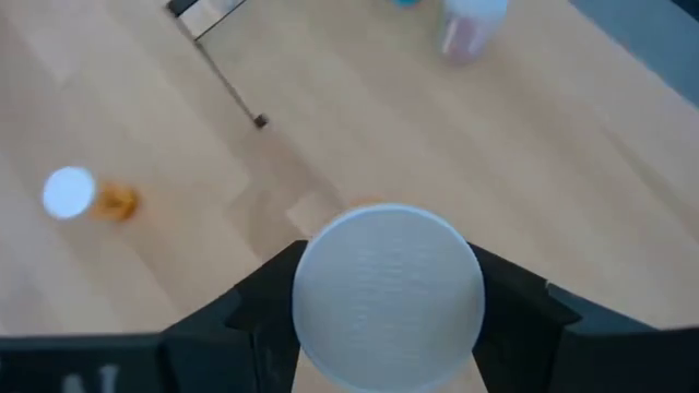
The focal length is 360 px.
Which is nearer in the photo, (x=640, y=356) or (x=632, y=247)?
(x=640, y=356)

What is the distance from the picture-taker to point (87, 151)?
38.0 centimetres

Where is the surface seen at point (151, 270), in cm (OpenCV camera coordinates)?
(-20.0, 7.7, 35.5)

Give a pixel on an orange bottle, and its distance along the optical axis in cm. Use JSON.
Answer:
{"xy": [90, 197], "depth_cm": 30.2}

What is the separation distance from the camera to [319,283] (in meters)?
0.081

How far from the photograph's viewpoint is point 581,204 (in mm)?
198

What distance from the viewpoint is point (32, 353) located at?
0.109ft

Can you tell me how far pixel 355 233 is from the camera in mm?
82

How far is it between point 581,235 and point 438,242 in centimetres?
15.7

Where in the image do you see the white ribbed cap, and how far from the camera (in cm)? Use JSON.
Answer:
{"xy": [388, 295], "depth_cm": 8.1}

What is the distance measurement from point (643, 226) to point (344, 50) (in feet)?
0.660

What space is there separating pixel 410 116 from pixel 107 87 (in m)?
0.364

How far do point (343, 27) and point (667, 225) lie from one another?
221 millimetres

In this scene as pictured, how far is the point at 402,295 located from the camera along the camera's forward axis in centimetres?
8.1

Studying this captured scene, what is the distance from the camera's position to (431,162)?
207mm

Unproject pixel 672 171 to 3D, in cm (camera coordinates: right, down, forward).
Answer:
(18.4, -1.2, 19.8)

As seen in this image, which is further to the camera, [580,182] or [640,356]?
[580,182]

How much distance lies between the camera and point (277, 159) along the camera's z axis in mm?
368
